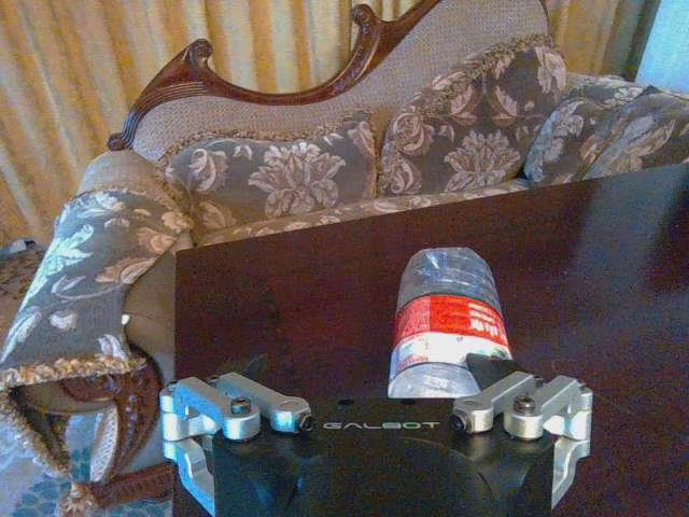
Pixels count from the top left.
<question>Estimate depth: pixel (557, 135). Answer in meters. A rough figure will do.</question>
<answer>approx. 1.42 meters</answer>
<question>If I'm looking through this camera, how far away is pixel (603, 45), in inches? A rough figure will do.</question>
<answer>approx. 95 inches</answer>
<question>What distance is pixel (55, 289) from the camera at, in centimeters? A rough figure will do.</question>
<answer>approx. 74 centimeters</answer>
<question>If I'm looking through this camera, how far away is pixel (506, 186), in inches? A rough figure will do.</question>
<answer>approx. 60 inches</answer>
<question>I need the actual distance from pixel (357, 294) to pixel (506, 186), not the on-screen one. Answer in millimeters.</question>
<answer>approx. 1318 millimeters</answer>
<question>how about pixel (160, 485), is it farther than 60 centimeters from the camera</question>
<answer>yep</answer>
